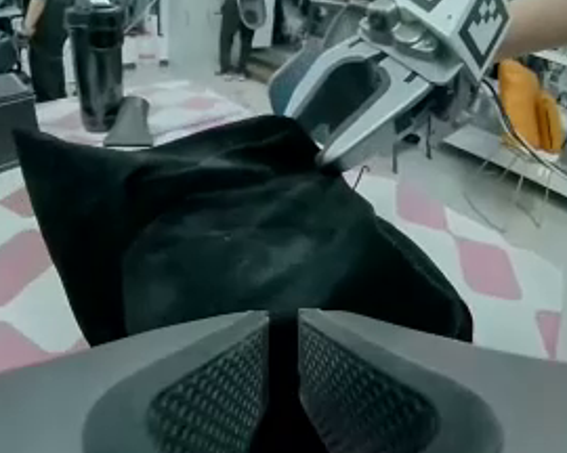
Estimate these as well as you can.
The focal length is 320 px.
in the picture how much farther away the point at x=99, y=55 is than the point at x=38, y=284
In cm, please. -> 12.9
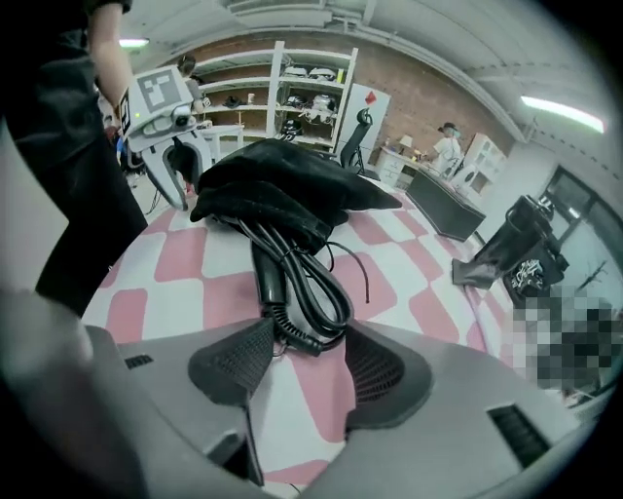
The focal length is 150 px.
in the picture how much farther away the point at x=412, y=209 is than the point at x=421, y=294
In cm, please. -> 18.1
